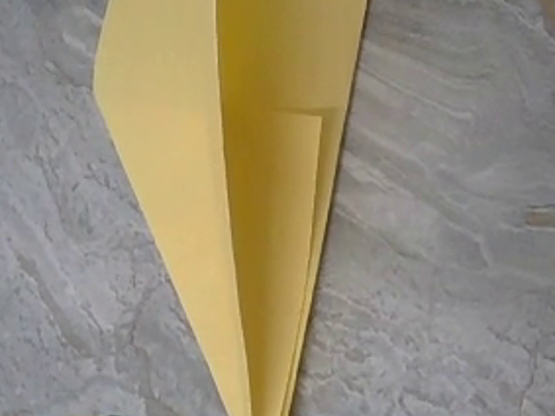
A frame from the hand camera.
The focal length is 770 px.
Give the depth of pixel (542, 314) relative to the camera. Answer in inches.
6.1 in
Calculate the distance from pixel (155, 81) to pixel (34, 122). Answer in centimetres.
5.6 cm
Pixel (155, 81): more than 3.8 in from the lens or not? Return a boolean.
true
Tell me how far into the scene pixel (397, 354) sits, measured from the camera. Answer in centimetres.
17.5 cm
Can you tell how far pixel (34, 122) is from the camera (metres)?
0.261 m
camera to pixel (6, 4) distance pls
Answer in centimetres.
27.5 cm
